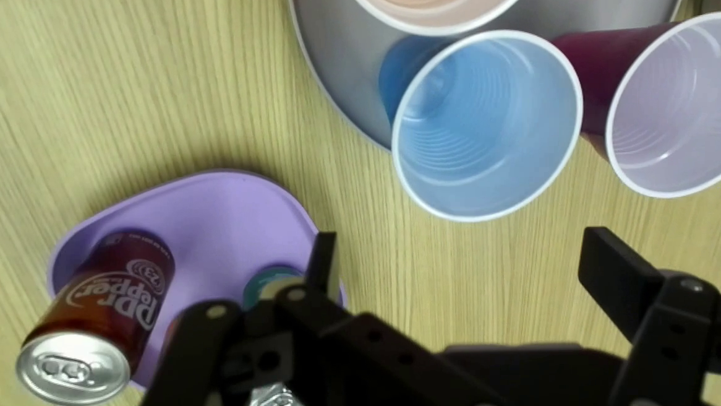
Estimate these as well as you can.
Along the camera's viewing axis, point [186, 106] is 29.9 centimetres out.
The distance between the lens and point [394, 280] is 39.3 centimetres.
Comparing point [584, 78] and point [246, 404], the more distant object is point [584, 78].
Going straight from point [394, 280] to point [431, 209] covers 18.4 centimetres.
